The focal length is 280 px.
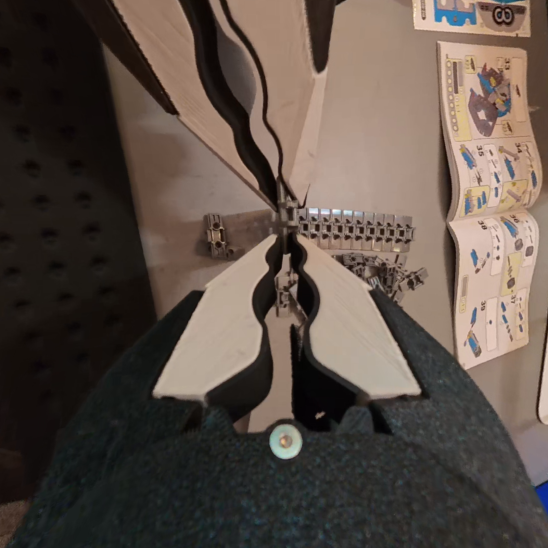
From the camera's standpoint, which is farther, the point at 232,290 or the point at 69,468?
the point at 232,290

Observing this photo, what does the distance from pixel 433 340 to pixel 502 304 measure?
0.36 meters

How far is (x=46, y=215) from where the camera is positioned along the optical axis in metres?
0.19

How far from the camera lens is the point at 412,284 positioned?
0.29 meters

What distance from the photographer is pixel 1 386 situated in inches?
7.63

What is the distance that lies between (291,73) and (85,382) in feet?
0.76

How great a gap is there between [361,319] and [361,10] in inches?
12.20

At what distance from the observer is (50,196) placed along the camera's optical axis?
0.613 ft

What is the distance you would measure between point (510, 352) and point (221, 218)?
41.0 cm

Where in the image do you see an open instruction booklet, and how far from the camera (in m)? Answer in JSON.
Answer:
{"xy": [490, 206], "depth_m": 0.297}

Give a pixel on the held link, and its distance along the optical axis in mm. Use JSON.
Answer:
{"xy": [285, 217], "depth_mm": 140}

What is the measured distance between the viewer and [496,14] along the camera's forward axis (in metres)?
0.28

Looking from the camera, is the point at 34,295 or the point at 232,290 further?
the point at 34,295

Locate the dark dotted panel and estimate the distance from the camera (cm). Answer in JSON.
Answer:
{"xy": [31, 185], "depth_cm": 18.3}

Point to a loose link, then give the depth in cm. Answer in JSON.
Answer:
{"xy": [283, 292], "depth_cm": 25.6}

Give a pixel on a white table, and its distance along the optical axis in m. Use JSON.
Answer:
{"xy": [369, 135], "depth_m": 0.262}

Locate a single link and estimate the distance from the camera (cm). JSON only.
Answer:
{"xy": [217, 235], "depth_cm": 23.0}

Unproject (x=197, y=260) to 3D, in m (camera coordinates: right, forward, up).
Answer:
(-0.063, 0.236, 0.012)

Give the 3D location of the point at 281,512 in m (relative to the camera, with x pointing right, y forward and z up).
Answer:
(0.001, 0.044, -0.037)

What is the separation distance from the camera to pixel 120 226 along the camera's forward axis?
0.669ft

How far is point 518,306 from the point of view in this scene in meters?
0.34

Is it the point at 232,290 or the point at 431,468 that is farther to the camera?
the point at 232,290

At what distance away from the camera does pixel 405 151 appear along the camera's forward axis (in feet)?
0.90
